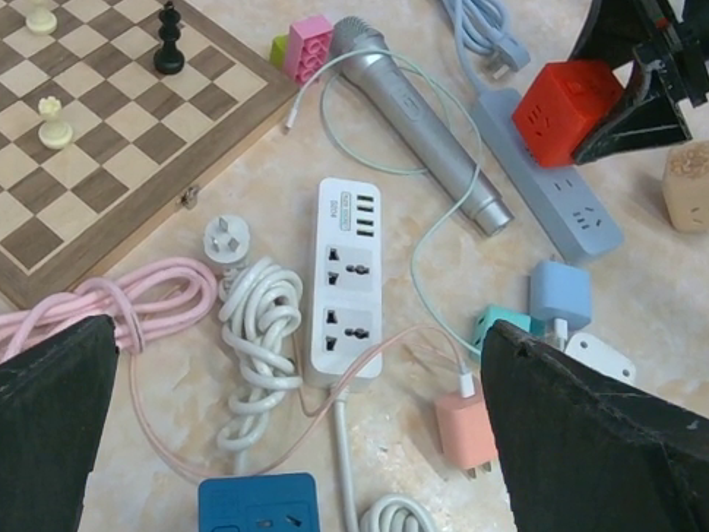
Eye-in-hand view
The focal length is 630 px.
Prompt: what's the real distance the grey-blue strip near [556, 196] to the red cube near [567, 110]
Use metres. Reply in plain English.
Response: About 0.08 m.

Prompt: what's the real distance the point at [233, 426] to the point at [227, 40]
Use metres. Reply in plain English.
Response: About 0.33 m.

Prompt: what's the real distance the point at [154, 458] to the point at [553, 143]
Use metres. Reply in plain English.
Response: About 0.38 m.

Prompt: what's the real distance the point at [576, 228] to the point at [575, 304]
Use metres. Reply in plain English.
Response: About 0.07 m.

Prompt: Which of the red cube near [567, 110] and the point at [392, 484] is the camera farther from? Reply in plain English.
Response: The red cube near [567, 110] lies farther out.

